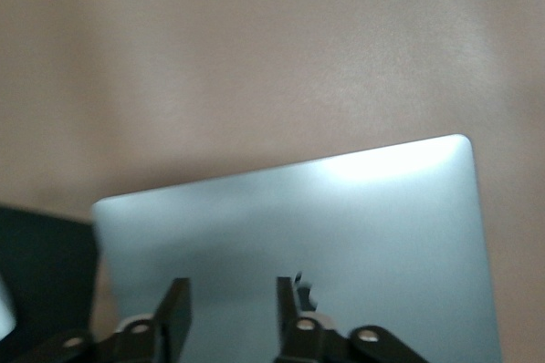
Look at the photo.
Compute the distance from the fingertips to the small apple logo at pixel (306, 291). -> 13.5 centimeters
